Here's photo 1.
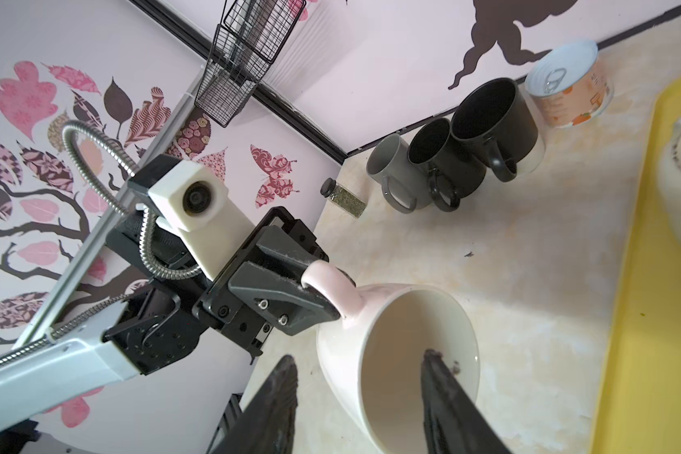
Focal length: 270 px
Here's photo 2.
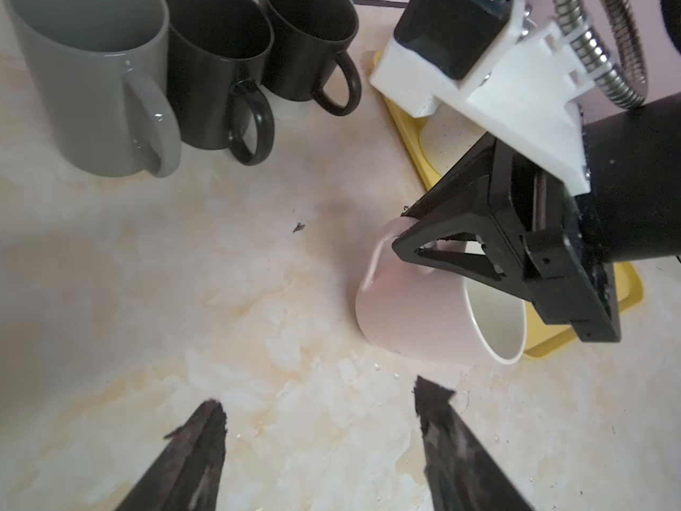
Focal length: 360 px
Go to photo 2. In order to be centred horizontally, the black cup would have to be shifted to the right.
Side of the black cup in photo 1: right.
